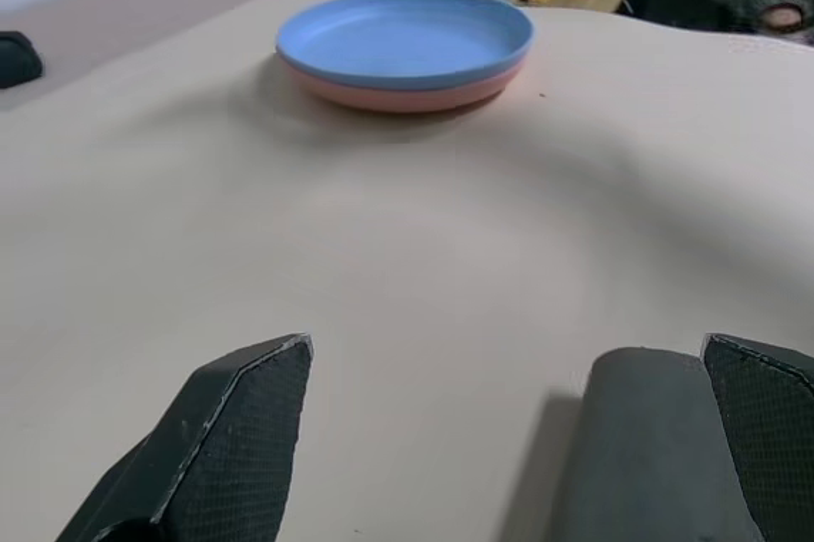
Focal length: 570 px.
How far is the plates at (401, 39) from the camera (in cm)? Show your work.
Physical span ≈ 19.8 cm
Edge pixels: (278, 39), (531, 39)
Span in pixels = 531 − 278 = 253 px
Depth = focal length × physical span ÷ span in pixels = 570 × 19.8 ÷ 253 = 44.6 cm
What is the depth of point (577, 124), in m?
0.386
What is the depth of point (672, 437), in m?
0.174
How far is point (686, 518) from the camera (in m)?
0.155
